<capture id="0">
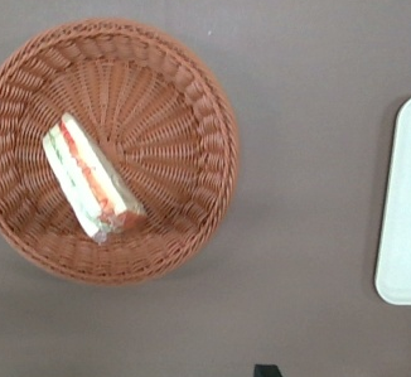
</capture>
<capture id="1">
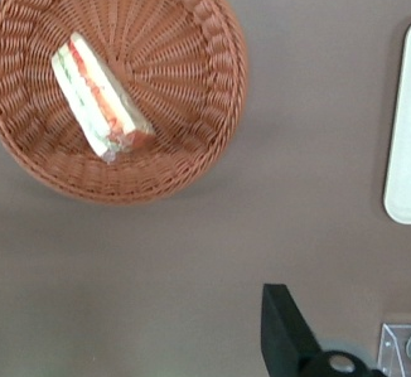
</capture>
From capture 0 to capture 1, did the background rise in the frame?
yes
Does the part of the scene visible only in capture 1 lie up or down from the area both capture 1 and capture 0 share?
down
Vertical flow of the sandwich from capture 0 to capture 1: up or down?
up
